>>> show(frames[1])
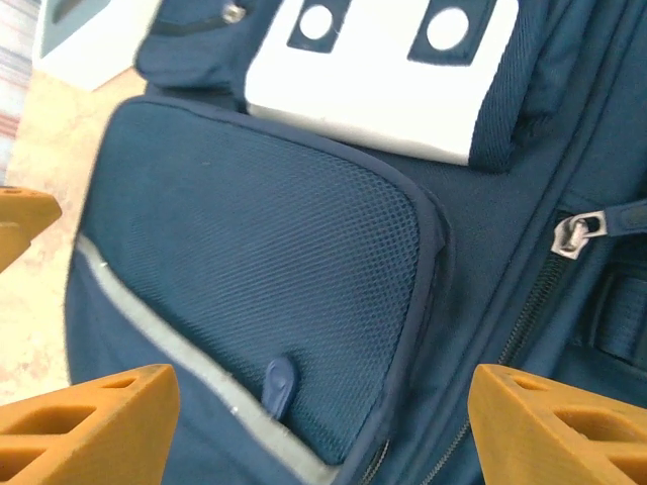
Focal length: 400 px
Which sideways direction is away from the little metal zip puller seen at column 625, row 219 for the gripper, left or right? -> left
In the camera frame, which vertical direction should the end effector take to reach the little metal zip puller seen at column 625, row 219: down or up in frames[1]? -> up
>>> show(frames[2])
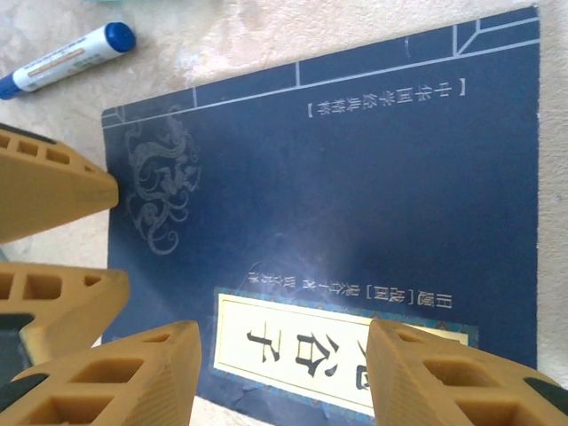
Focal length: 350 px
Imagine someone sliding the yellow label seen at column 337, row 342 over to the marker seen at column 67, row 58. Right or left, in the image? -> left
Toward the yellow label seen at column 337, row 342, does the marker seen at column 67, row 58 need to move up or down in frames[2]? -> down
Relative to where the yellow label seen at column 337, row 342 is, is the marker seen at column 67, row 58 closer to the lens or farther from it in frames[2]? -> farther
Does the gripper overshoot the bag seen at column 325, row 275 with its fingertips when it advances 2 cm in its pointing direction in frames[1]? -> nope
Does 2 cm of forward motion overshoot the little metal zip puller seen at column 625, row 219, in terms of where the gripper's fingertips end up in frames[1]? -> nope
